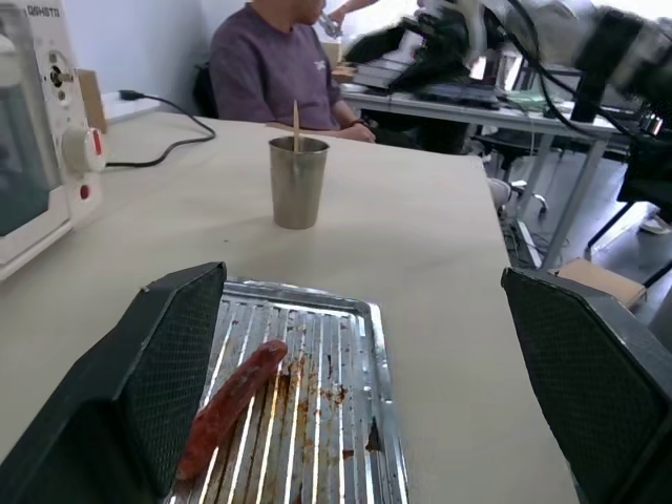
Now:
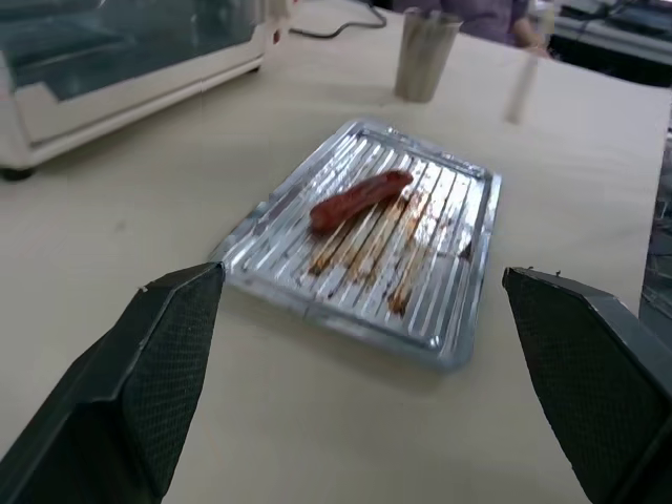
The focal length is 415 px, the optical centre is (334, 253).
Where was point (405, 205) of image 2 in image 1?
[287, 386]
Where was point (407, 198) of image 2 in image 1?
[287, 374]
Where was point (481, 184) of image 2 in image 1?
[360, 319]
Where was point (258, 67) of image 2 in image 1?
[71, 227]
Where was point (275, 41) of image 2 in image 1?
[84, 196]
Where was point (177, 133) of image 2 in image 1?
out of view
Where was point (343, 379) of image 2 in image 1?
out of view
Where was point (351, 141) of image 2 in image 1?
hidden
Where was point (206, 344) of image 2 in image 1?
on the gripper
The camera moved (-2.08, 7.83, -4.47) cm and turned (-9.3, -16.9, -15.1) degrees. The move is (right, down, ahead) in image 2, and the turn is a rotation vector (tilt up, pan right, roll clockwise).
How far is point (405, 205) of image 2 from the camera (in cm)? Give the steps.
Match in image 1: (287, 386)
Lens distortion: small
Without the rotation = (287, 386) rotated by (9.3, 16.9, 15.1) degrees = (385, 315)
Parallax in y = 315 − 205 = 110 px
Pixels from centre = 315 − 253 = 62 px
Depth = (focal length × move down − pixels from centre × move ahead) / parallax = (415 × 7.83 − 62 × (-4.47)) / 110 = (3249.45 − (-277.14)) / 110 = 3526.59 / 110 = 32.1 cm
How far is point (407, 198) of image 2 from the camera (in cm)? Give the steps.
Match in image 1: (287, 374)
Lens distortion: small
Without the rotation = (287, 374) rotated by (9.3, 16.9, 15.1) degrees = (388, 304)
Parallax in y = 304 − 198 = 106 px
Pixels from centre = 304 − 253 = 51 px
Depth = (focal length × move down − pixels from centre × move ahead) / parallax = (415 × 7.83 − 51 × (-4.47)) / 106 = (3249.45 − (-227.97)) / 106 = 3477.42 / 106 = 32.8 cm
